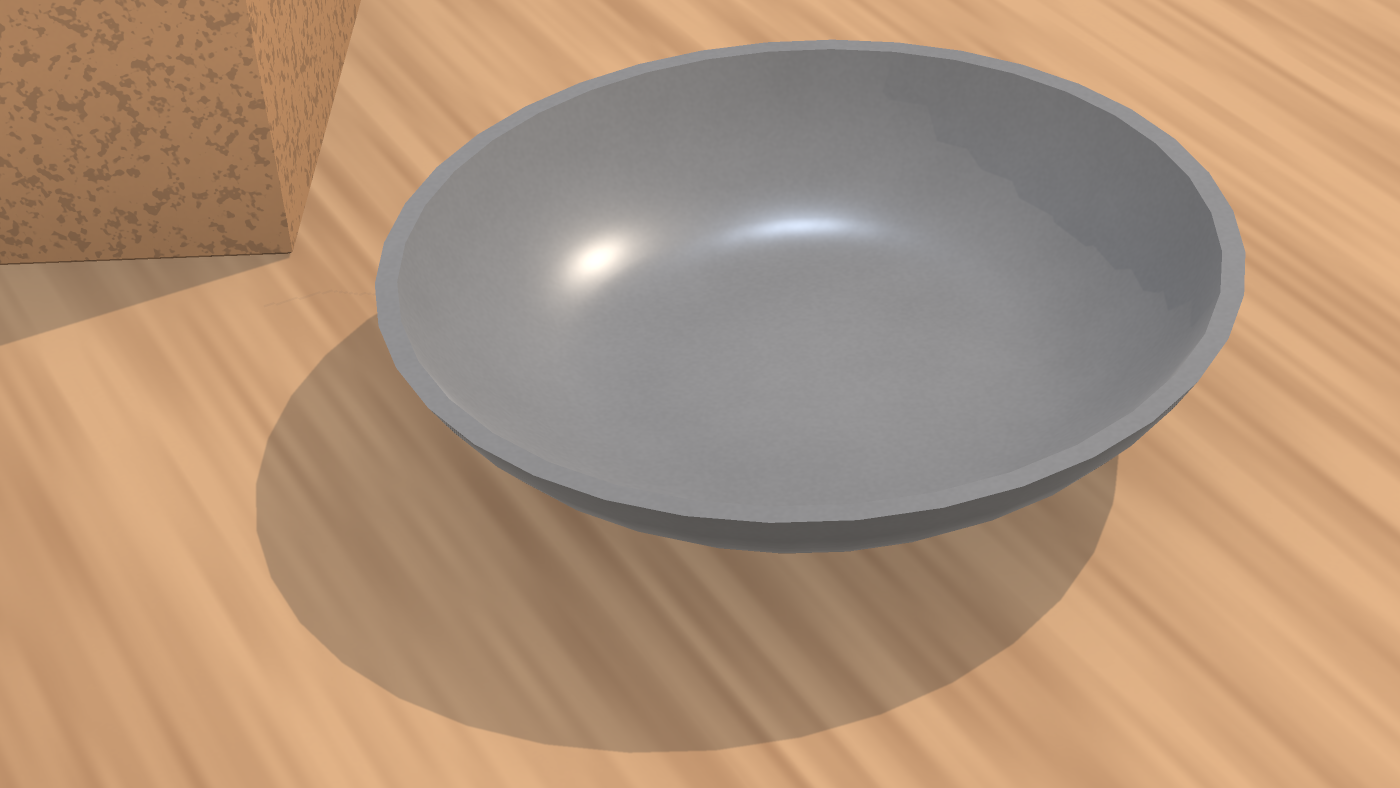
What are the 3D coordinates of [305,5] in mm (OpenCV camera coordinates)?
(-64, -63, 395)

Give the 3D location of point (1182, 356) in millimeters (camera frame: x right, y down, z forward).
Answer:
(62, -5, 311)

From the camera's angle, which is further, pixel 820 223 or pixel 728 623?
pixel 820 223

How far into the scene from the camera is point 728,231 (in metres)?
0.366

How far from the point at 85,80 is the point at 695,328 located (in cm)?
9.8

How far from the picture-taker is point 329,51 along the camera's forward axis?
41.4 centimetres

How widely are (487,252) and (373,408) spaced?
28 millimetres

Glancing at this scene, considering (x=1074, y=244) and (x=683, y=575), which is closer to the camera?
(x=683, y=575)

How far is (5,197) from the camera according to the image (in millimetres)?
373

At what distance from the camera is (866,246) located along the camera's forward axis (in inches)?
14.31

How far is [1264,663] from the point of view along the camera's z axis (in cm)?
29.4

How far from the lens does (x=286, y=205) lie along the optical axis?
0.375m

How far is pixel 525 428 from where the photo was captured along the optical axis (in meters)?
0.324

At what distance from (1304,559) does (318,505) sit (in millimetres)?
130

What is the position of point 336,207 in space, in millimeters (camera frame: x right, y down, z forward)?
(-58, -30, 390)

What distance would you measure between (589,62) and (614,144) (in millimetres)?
61

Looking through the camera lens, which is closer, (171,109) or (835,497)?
(835,497)

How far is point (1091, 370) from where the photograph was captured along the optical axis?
0.331m

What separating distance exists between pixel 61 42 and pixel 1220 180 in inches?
6.99

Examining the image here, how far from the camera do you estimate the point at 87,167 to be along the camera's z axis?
1.212 ft

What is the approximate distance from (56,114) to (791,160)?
110mm
